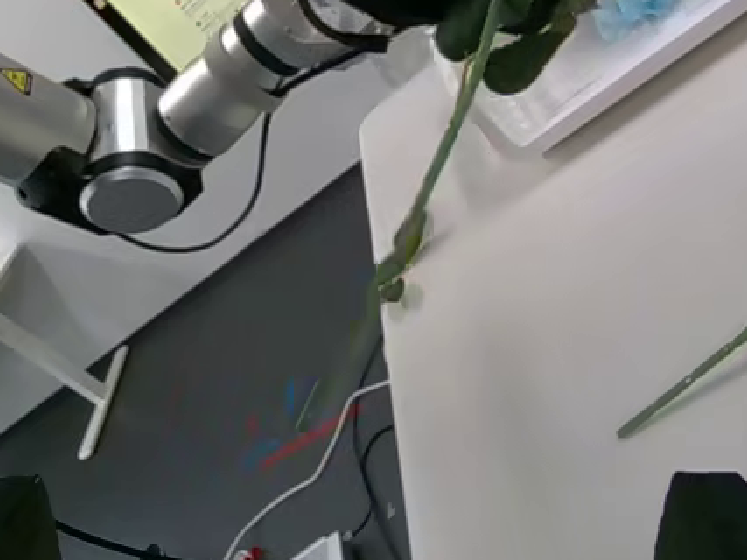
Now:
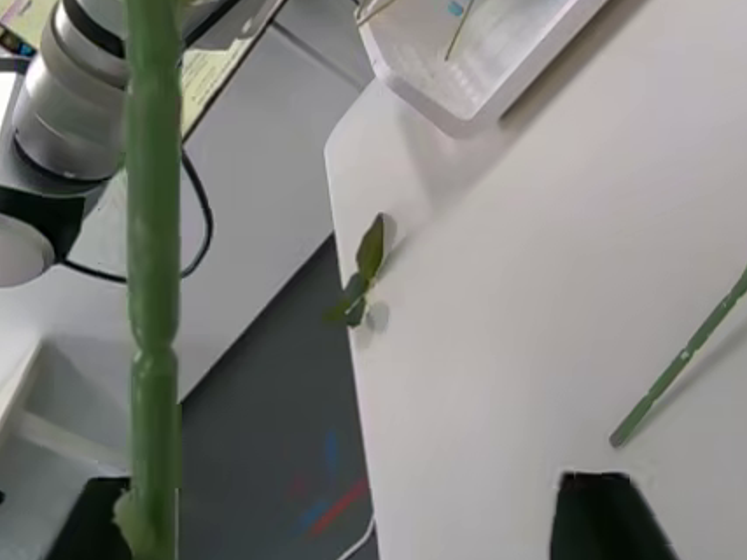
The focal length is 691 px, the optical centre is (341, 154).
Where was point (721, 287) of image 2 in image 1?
[723, 334]
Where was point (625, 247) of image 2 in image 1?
[648, 286]
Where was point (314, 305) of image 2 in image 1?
[290, 258]
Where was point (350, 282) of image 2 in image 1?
[386, 260]
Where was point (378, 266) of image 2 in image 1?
[414, 253]
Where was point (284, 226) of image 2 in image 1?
[273, 178]
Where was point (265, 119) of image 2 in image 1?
hidden
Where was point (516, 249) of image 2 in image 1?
[551, 267]
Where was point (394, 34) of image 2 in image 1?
hidden
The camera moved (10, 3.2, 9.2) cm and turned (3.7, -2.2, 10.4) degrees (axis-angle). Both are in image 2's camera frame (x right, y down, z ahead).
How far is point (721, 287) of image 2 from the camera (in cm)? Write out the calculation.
Same point in image 1: (723, 334)
Lens distortion: small
With the camera's turn undone = (723, 334) rotated by (-3.7, 2.2, -10.4) degrees = (797, 309)
Parallax in x = 797 - 721 = 76 px
Pixels from centre = 797 - 341 = 456 px
Depth = (focal length * move right - pixels from centre * move ahead) / parallax = (691 * 10 - 456 * 9.2) / 76 = (6910 - 4195.2) / 76 = 2714.8 / 76 = 35.7 cm
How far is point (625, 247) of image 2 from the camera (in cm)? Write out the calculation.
Same point in image 1: (648, 286)
Lens distortion: small
With the camera's turn undone = (648, 286) rotated by (-3.7, 2.2, -10.4) degrees = (708, 273)
Parallax in x = 708 - 625 = 83 px
Pixels from centre = 708 - 341 = 367 px
Depth = (focal length * move right - pixels from centre * move ahead) / parallax = (691 * 10 - 367 * 9.2) / 83 = (6910 - 3376.4) / 83 = 3533.6 / 83 = 42.6 cm
